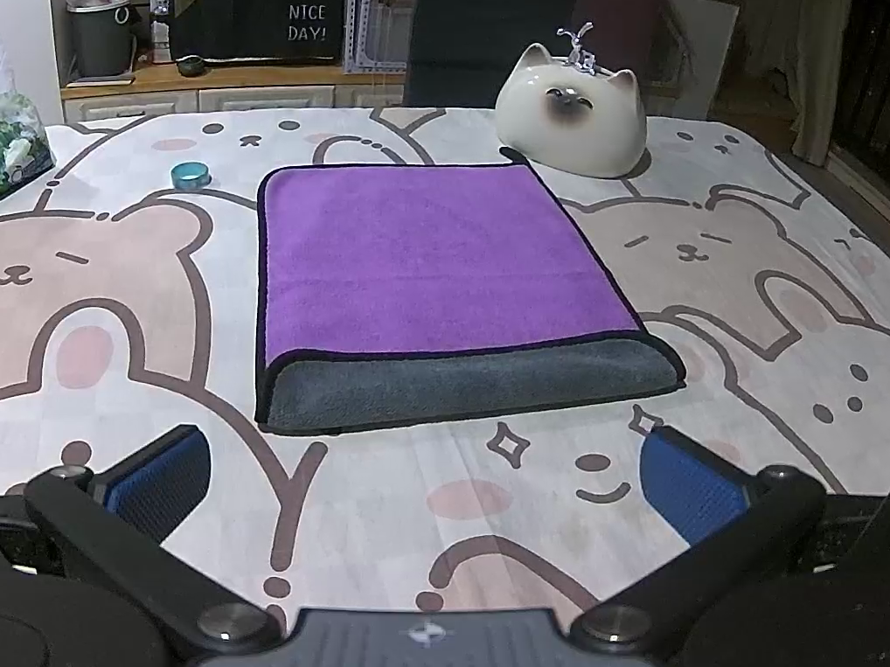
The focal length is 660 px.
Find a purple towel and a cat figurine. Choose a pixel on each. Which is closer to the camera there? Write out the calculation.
Purple towel: pixel (380, 262), depth ≈ 53.7 cm
Cat figurine: pixel (574, 116), depth ≈ 67.7 cm
Compare the depths: 53.7 < 67.7
Closer: purple towel
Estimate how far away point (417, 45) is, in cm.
135.4
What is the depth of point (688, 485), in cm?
11.7
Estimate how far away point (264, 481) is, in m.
0.363
